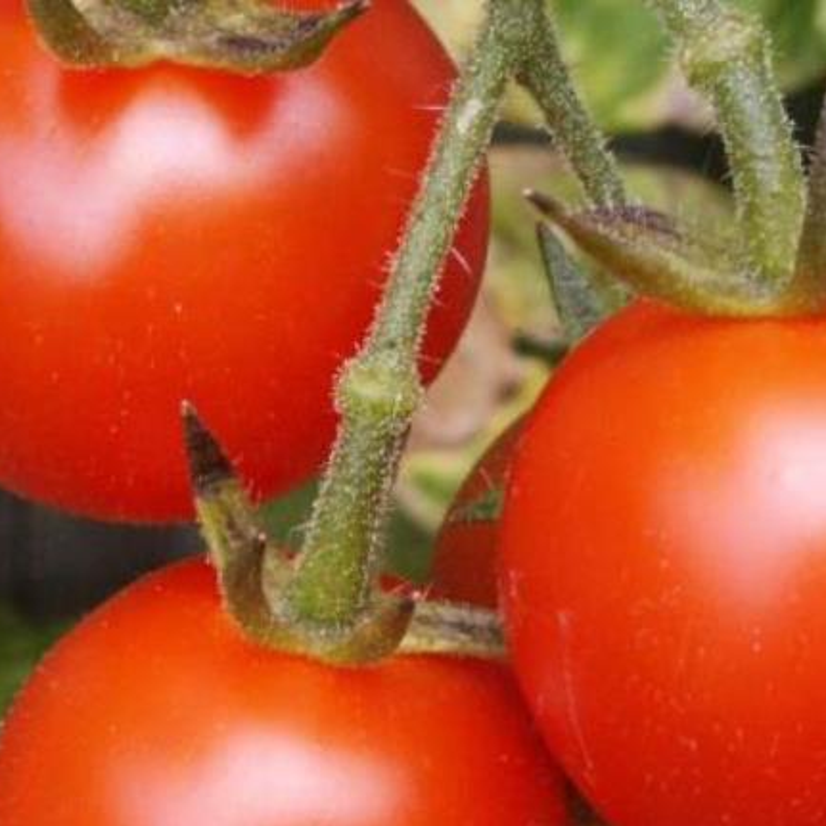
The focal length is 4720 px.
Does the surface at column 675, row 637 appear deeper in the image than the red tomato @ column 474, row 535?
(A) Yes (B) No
(B) No
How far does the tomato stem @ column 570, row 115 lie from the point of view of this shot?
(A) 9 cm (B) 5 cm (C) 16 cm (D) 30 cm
(D) 30 cm
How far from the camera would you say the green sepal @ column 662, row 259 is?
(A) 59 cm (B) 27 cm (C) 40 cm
(B) 27 cm
